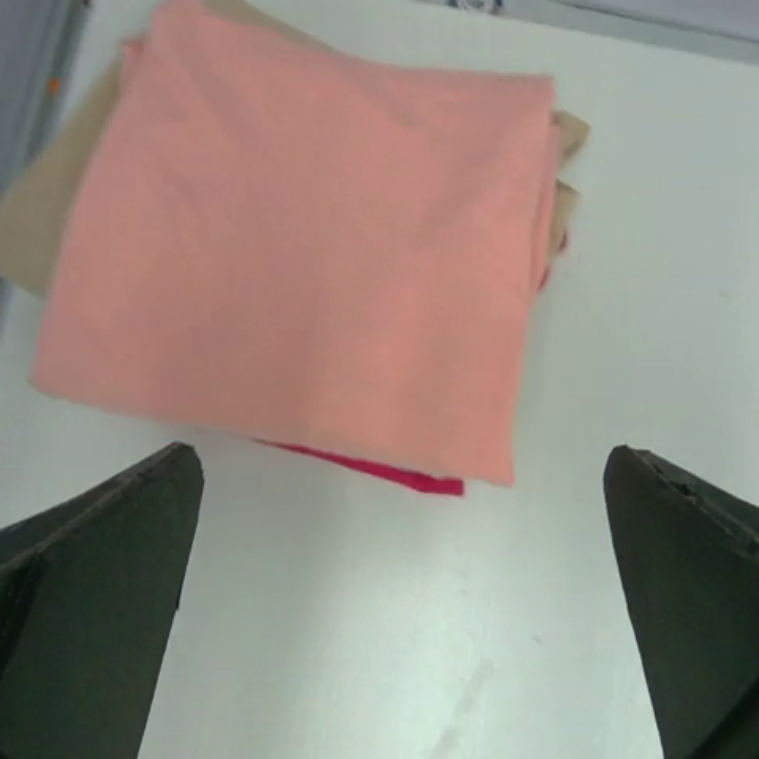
| the pink cloth at (302, 256) left-right relation to gripper | Left |
| fingertip advance needed to reach the pink cloth at (302, 256) | 18.5 cm |
